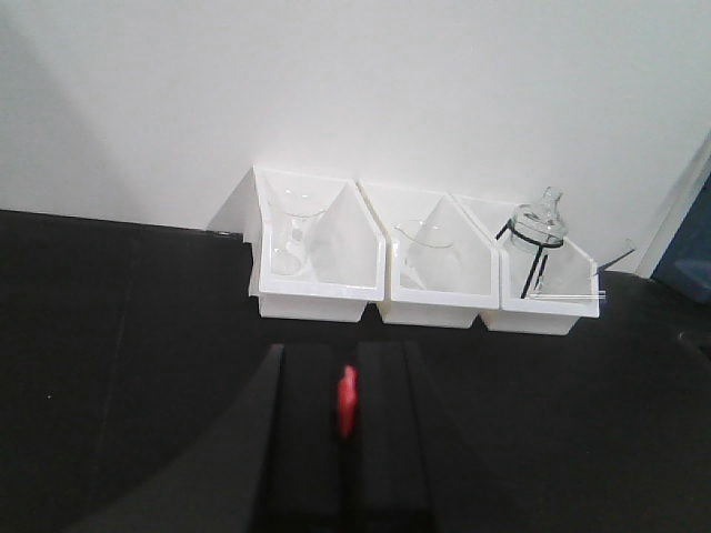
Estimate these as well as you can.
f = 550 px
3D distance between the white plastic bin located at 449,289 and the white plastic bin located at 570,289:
0.183 m
